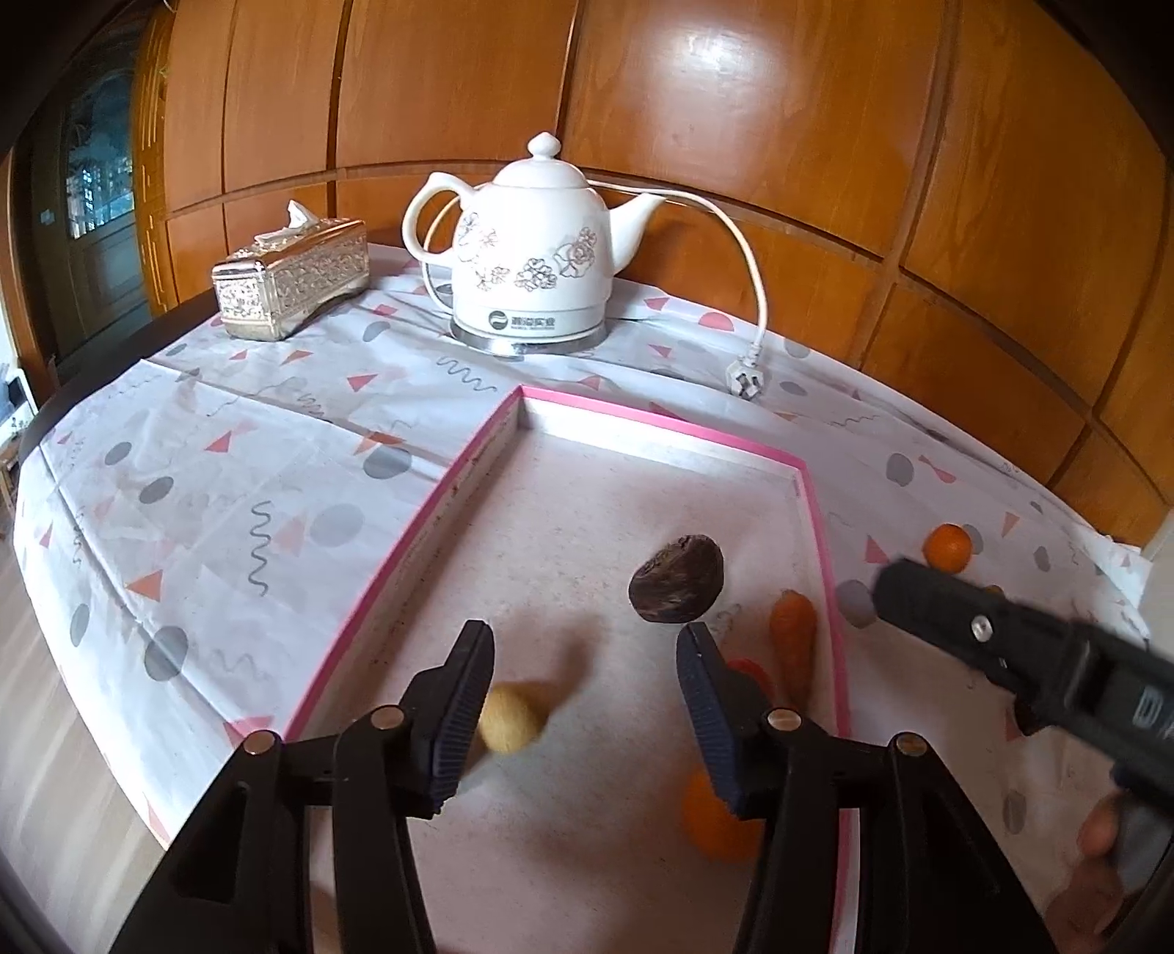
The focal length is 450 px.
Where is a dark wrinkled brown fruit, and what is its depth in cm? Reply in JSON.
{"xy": [677, 578], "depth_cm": 16.5}
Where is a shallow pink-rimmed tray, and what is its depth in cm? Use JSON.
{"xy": [759, 539], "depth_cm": 24.5}
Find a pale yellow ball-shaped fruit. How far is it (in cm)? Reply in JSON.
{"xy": [508, 718], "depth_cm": 13.5}
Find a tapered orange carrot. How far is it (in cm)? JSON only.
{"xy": [795, 635], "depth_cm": 18.2}
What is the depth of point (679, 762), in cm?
15.1
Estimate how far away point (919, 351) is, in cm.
38.9
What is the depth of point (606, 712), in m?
0.16
